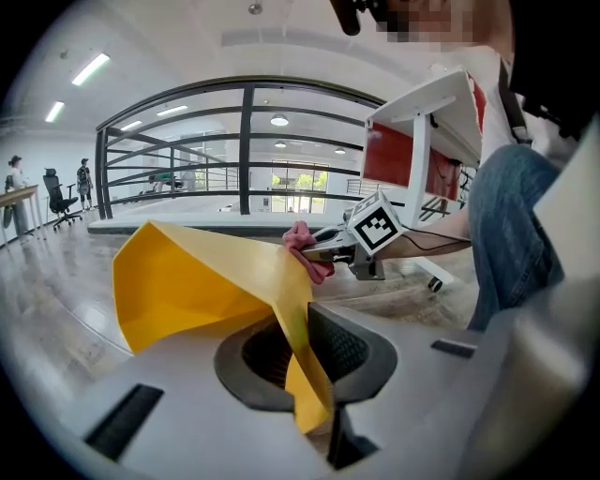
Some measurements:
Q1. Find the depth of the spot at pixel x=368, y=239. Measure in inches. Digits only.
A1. 8.1

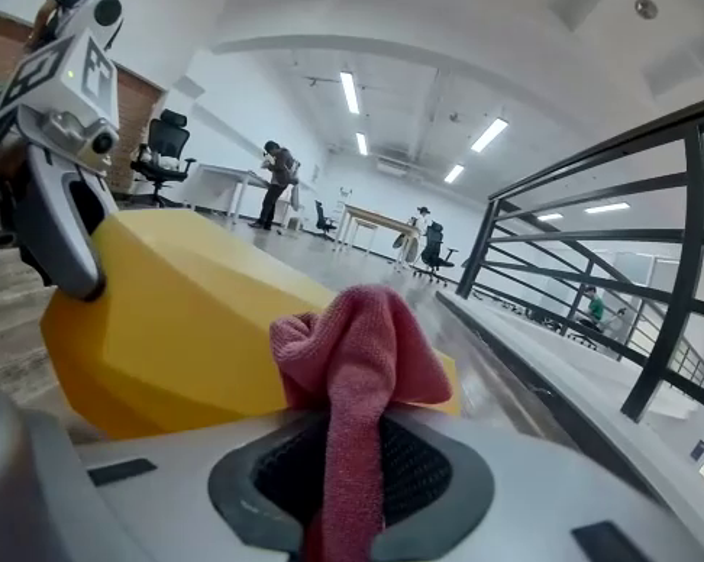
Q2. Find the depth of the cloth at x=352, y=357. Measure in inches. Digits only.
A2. 3.4

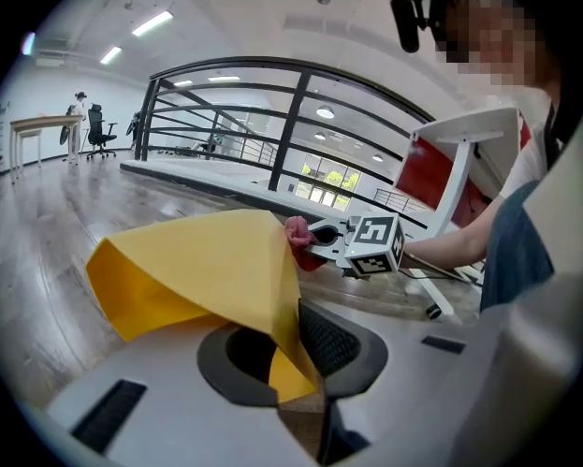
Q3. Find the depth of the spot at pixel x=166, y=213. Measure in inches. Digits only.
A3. 18.9

